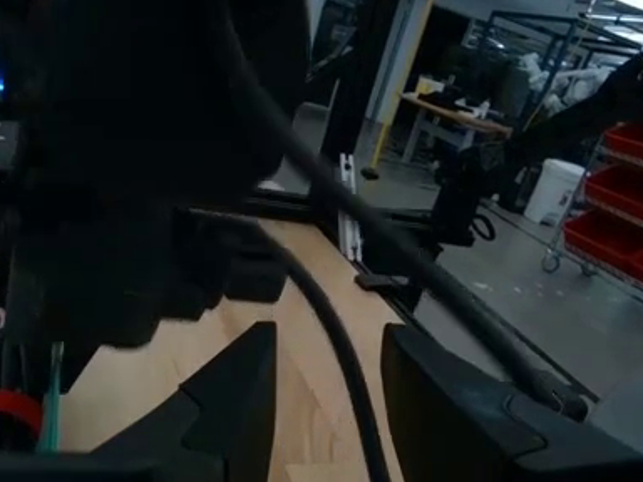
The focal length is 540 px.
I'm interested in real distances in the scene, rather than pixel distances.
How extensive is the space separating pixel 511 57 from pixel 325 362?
518.8cm

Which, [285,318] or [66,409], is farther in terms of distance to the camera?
[285,318]

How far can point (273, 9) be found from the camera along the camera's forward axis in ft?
0.423

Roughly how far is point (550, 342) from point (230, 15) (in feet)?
9.721

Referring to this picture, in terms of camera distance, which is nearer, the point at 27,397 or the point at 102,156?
the point at 102,156

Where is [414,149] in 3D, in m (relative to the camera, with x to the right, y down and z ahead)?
(0.799, -0.792, 4.809)

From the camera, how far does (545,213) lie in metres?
4.732

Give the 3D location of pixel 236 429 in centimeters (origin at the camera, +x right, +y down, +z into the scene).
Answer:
(-1.0, 2.2, 6.3)

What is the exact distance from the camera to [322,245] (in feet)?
2.338

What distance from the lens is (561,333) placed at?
2932mm

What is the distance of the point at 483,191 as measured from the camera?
82.4 cm

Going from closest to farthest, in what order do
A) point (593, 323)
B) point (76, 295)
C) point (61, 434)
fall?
point (76, 295) → point (61, 434) → point (593, 323)

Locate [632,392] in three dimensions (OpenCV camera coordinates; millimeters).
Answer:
(371, 182, 663)

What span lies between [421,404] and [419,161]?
4.849 m

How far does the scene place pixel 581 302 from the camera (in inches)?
138.32

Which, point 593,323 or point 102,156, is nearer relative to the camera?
point 102,156

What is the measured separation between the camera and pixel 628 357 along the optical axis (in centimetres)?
290.7

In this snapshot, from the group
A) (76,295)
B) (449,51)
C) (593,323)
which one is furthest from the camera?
(449,51)

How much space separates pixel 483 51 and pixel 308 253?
16.264ft

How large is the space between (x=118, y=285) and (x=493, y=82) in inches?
206.73

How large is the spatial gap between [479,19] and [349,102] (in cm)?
488.0

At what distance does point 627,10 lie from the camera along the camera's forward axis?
4.958m

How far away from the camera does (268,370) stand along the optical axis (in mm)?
85
